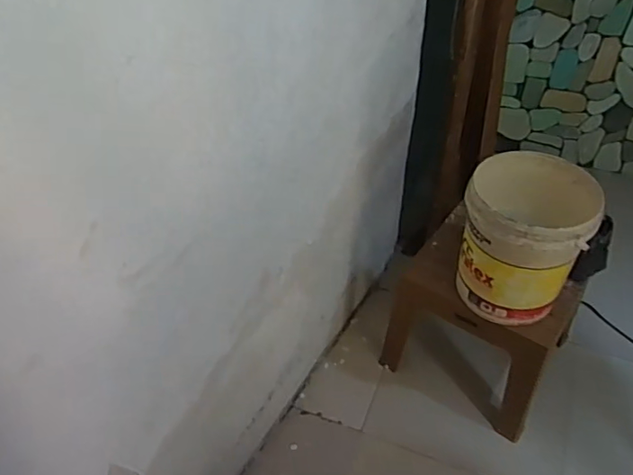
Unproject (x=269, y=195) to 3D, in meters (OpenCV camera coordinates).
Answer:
(-0.104, -0.092, 1.206)

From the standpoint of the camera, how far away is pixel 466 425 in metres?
1.671

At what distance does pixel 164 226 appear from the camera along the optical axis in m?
0.943

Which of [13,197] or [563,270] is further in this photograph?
[563,270]

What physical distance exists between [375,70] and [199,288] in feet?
2.513

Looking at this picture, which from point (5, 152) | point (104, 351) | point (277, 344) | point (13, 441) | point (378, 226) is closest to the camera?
point (5, 152)

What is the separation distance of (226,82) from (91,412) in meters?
0.613

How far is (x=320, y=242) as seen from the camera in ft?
5.164

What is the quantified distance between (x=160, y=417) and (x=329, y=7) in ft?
2.994

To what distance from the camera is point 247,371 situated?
143.8 centimetres

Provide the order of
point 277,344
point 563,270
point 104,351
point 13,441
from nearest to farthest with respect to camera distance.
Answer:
point 13,441 < point 104,351 < point 563,270 < point 277,344

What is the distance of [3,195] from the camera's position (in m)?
0.649

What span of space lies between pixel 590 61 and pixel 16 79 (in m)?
2.318

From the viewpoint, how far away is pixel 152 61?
2.562 feet

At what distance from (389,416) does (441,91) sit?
106.0 centimetres

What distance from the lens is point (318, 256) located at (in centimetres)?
159.4

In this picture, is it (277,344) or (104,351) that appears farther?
(277,344)

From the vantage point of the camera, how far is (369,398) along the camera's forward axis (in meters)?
1.791

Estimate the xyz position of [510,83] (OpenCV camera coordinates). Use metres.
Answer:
(0.893, -0.711, 2.525)

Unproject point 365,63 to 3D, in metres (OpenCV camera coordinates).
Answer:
(0.123, -0.438, 1.379)

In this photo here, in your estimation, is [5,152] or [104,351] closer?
[5,152]

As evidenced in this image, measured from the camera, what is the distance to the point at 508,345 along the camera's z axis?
152.9 cm

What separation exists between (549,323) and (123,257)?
3.749ft
